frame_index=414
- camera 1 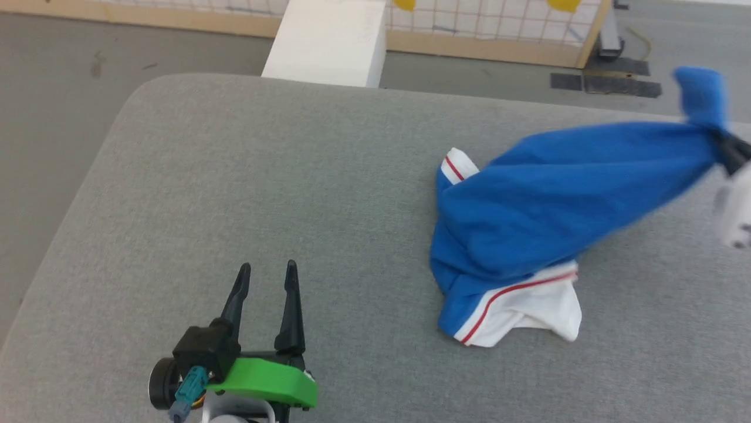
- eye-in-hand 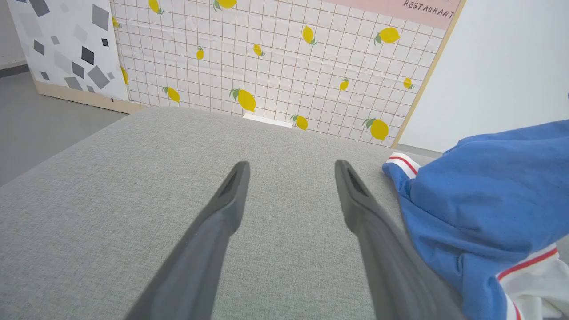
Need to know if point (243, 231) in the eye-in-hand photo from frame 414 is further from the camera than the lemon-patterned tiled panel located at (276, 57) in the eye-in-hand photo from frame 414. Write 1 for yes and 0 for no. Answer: 0
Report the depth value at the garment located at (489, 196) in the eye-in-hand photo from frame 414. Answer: 8.4 inches.
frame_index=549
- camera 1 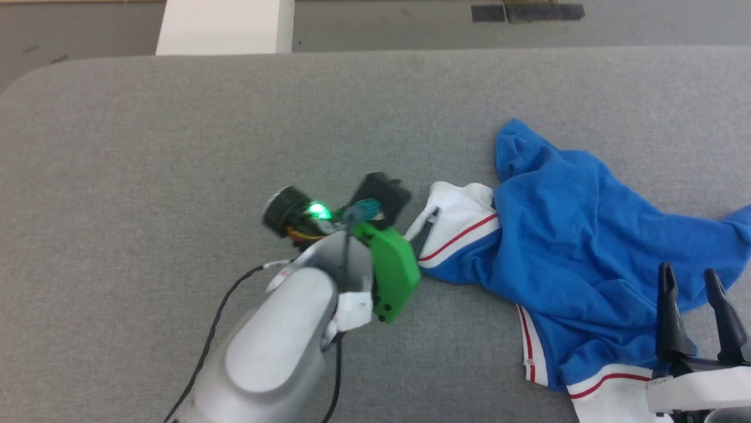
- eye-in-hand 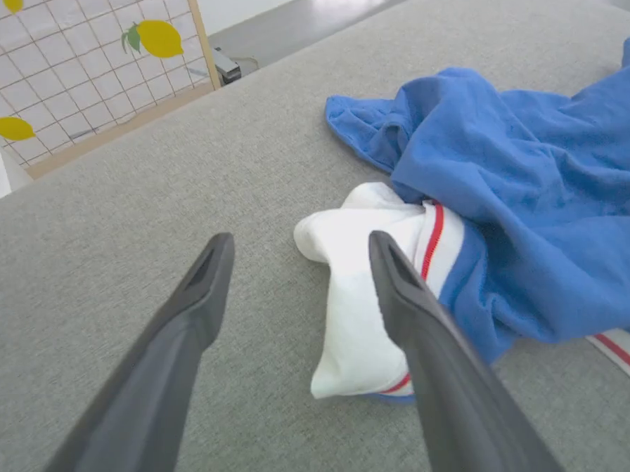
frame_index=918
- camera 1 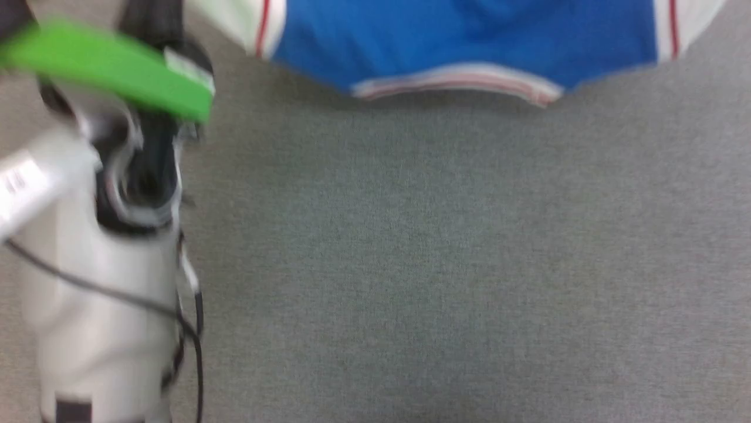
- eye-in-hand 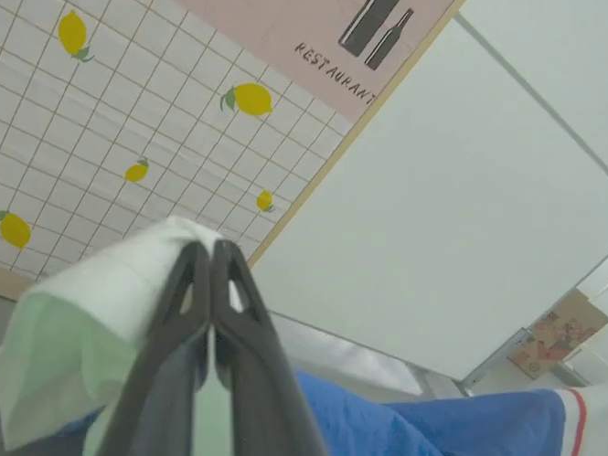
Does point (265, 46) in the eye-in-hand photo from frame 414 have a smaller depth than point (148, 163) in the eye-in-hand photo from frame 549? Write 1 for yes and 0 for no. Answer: 0
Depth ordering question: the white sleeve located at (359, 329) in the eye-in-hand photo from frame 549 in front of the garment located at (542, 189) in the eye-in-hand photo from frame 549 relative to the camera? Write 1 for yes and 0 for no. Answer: 1
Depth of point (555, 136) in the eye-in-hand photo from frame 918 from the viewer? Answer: 50.4 inches.
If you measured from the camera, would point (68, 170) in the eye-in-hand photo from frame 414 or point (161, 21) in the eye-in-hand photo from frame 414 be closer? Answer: Point (68, 170) in the eye-in-hand photo from frame 414.
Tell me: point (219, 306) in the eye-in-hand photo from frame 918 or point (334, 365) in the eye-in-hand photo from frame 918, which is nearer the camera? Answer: Point (219, 306) in the eye-in-hand photo from frame 918.
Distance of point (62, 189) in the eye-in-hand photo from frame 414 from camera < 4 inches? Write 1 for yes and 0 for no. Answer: 0
